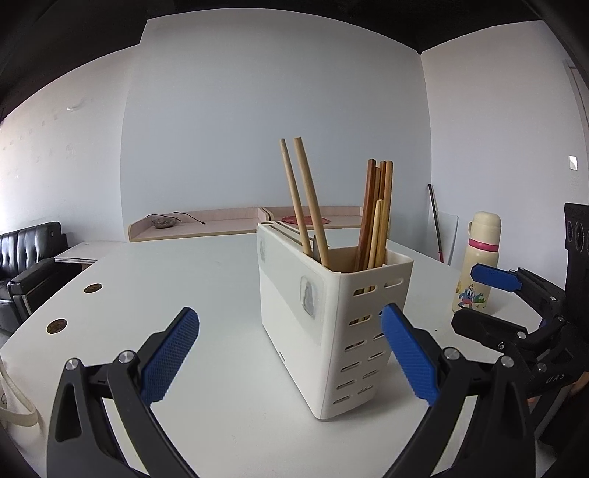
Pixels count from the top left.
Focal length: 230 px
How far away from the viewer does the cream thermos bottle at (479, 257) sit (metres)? 0.30m
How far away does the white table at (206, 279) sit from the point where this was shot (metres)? 0.52m
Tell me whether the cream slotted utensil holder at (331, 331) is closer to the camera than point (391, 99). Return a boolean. true
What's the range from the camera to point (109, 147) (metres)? 1.29m
